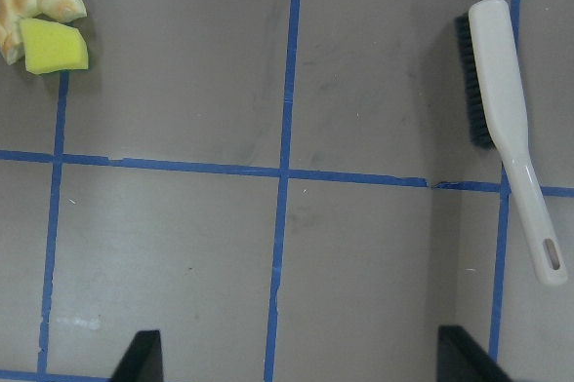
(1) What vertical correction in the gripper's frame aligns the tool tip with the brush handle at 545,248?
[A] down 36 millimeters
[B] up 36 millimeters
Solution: [A] down 36 millimeters
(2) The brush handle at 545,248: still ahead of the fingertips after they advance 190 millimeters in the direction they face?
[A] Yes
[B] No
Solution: [A] Yes
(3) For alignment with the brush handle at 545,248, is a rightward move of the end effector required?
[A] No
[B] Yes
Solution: [B] Yes
